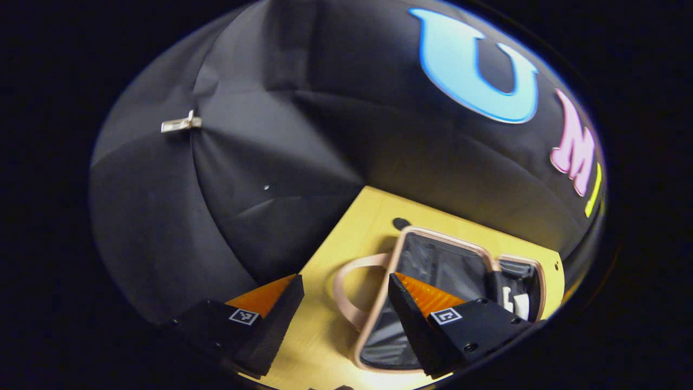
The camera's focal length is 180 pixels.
1. With the spot at pixel (306, 109) as zero, what's the depth of the spot at pixel (294, 202)?
14.9 centimetres
2. how far is it the spot at pixel (372, 171) to the spot at pixel (378, 275)
32.2 centimetres
3. Is the spot at pixel (425, 273) or is the spot at pixel (372, 171) the farther one from the camera?
The spot at pixel (372, 171)
4. How far back from the lens is the spot at pixel (465, 261)?
26.4 centimetres
5. If I'm looking through this camera, how far away is the spot at pixel (378, 275)?
27.7 centimetres
6. How far is the spot at pixel (224, 216) away from the spot at pixel (465, 261)?
57.6 centimetres
7. How far is the spot at pixel (224, 216) from me, looking through this camera?
37.5 centimetres
